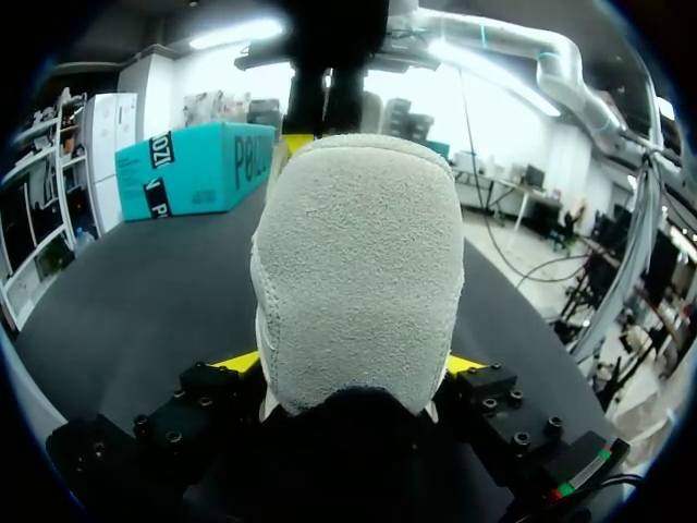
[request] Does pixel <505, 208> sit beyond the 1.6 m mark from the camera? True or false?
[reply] true
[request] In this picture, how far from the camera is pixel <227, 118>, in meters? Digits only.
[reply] 2.289
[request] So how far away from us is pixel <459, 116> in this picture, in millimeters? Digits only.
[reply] 2473
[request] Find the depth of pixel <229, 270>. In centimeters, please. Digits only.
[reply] 20.9
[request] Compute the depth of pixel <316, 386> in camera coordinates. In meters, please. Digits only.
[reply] 0.062
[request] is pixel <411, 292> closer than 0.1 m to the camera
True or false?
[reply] true
